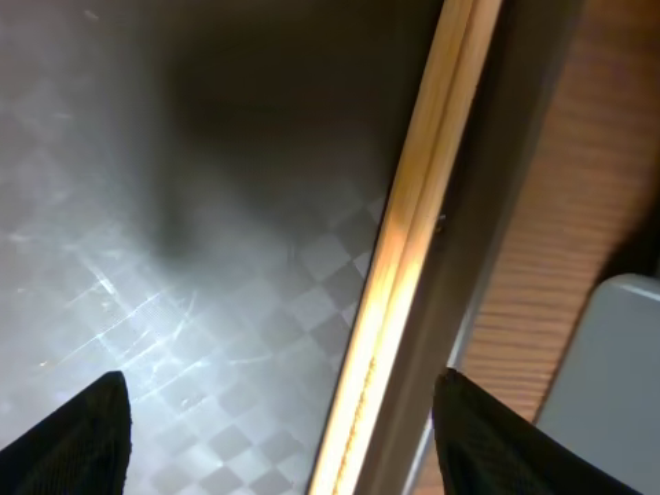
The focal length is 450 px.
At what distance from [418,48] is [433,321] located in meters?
0.082

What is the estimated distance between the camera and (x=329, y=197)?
129 mm

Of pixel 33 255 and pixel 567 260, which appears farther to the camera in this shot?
pixel 567 260

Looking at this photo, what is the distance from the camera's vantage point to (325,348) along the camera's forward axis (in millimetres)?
144

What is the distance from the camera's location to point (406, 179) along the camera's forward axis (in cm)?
13.0

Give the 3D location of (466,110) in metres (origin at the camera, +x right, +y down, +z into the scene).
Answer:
(0.037, -0.037, 0.126)

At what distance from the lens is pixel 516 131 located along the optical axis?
0.133 meters

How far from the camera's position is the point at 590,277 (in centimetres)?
15.9

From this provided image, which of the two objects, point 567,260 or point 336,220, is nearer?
point 336,220

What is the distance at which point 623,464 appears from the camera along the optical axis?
0.143m

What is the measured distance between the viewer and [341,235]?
133mm

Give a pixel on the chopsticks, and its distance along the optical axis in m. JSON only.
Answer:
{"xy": [410, 248], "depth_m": 0.134}

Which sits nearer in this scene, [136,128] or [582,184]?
[136,128]

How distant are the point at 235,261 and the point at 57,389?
0.068 metres

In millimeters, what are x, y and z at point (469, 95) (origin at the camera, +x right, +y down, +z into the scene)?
(37, -41, 124)

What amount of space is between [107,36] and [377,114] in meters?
0.072

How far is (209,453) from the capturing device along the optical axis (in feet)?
0.482

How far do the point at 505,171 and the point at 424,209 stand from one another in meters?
0.028
